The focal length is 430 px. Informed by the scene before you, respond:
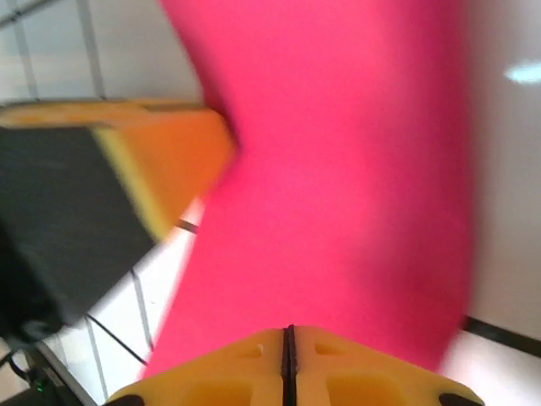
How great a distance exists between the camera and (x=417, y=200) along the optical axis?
9.5 cm

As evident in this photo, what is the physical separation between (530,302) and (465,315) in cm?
1.5

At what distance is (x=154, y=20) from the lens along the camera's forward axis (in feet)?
0.50

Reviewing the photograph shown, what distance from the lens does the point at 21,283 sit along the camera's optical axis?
0.387 ft

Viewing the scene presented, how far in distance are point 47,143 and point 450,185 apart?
9.1cm

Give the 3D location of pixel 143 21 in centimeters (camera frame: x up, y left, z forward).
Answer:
(6.6, 4.6, 15.7)

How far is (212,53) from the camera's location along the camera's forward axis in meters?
0.13

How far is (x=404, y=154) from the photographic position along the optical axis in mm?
94

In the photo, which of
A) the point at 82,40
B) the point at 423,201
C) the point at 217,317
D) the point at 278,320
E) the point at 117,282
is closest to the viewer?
the point at 423,201

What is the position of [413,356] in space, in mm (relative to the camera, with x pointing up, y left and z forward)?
(-38, -36, 108)

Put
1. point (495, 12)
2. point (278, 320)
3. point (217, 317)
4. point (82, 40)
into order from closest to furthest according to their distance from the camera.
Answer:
point (495, 12) → point (278, 320) → point (217, 317) → point (82, 40)

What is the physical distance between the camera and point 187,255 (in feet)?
0.59

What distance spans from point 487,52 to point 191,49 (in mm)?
94

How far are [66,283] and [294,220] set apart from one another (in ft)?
0.21

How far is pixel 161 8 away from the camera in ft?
0.48

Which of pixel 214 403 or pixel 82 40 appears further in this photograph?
pixel 82 40

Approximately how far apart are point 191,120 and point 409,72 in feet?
0.20

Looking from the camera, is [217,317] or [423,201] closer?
[423,201]

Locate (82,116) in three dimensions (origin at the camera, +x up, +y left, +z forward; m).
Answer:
(0.023, 0.050, 0.116)

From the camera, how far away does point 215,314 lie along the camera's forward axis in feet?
0.57

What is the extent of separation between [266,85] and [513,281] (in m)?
0.08

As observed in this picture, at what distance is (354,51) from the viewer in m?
0.10

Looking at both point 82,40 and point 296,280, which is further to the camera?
point 82,40
